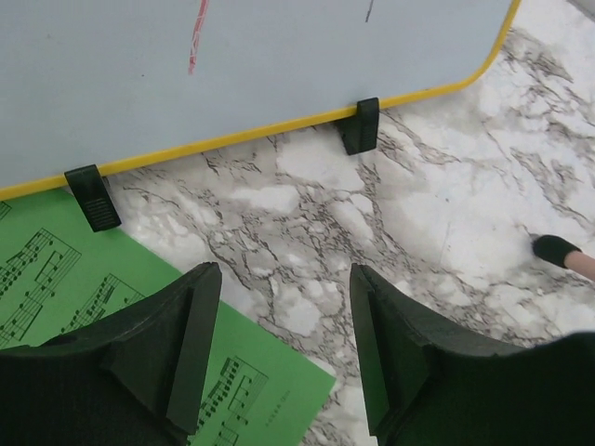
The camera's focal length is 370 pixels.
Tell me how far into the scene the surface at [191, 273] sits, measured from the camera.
0.128 m.
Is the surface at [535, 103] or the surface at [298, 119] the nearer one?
The surface at [298, 119].
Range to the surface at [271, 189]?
0.219 m.
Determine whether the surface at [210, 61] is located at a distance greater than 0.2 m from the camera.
No.
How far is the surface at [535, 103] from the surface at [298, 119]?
0.217 m.
